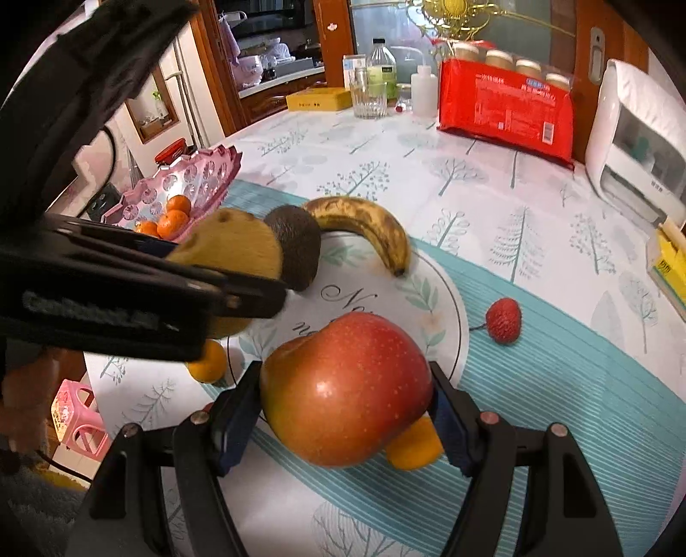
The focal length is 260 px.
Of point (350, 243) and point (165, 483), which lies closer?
point (165, 483)

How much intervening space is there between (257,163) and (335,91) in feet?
1.148

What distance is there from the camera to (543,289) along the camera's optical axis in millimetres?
200

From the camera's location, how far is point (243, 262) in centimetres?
11.4

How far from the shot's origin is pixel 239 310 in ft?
0.323

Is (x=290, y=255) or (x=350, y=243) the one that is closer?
(x=290, y=255)

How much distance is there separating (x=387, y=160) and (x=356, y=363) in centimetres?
36.0

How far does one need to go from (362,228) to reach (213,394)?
0.197 metres

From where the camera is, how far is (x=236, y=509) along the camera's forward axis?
0.127m

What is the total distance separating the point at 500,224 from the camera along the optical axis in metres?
0.254

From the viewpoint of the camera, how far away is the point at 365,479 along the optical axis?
13.8cm

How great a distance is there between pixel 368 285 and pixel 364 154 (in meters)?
0.262

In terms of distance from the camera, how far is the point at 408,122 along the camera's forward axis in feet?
1.505

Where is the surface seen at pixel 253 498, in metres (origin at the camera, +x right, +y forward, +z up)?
(-0.062, 0.132, -0.141)

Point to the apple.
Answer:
(347, 386)

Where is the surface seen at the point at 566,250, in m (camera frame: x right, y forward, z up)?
(0.264, 0.224, 0.054)

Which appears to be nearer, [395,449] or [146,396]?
[395,449]

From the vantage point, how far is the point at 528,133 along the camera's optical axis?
326mm
